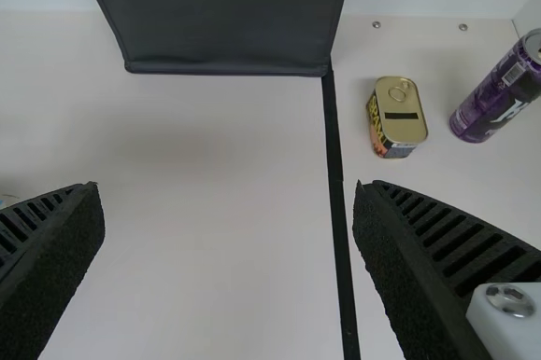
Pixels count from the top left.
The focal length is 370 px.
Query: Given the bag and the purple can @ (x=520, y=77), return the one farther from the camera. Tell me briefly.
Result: Of the two, the bag and the purple can @ (x=520, y=77), the farther is the bag.
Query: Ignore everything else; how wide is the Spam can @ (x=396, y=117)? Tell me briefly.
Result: For the Spam can @ (x=396, y=117), the width is 6.6 centimetres.
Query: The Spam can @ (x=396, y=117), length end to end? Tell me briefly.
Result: The true length of the Spam can @ (x=396, y=117), not its pixel size, is 10.9 centimetres.
